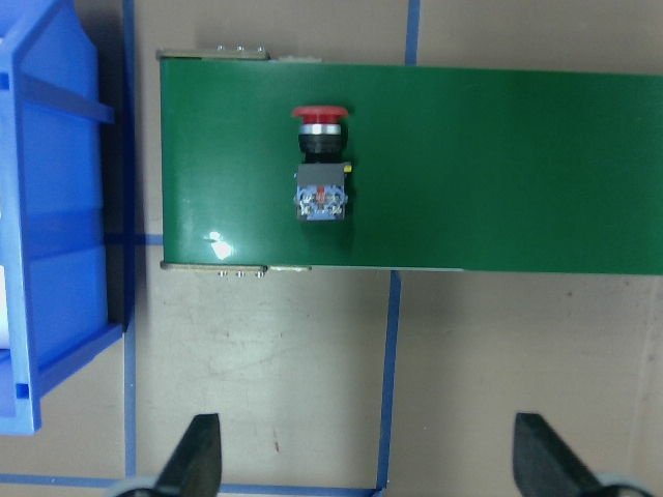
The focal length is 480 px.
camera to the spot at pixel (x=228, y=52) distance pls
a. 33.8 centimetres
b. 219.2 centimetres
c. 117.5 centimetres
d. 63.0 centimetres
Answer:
a
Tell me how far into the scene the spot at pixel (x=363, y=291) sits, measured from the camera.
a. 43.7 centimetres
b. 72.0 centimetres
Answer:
a
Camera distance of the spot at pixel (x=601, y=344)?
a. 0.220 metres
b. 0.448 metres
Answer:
b
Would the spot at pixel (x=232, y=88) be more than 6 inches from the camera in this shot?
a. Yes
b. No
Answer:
a
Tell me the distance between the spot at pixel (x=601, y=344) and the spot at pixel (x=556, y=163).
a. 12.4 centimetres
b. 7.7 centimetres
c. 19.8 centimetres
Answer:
c
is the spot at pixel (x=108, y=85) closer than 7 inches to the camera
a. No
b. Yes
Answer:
a
